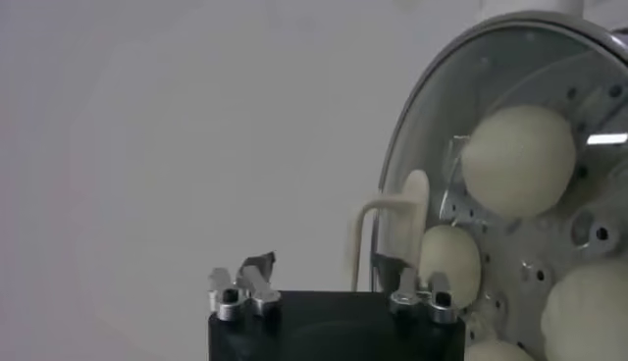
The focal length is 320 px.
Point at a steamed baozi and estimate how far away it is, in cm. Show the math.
Pixel: (519, 159)
Opposite edges: (490, 210), (548, 109)
Span in the image = sqrt((548 - 490)^2 + (210 - 109)^2) = 116 px
True span ≈ 9.3 cm
Distance from the camera = focal length * true span / span in the image = 320 * 9.3 / 116 = 25.7 cm
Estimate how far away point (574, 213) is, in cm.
21.0
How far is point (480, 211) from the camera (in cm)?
30.2
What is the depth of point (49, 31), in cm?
46.9
